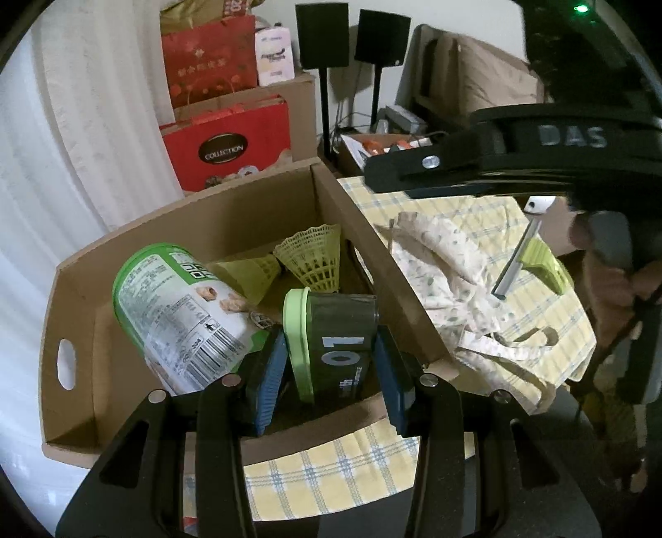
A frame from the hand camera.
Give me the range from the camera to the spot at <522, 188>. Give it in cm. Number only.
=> 11.5
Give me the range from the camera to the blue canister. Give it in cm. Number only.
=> no blue canister visible
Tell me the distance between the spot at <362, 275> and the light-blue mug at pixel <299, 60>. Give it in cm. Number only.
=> not visible
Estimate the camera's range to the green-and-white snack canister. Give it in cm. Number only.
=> 14.0
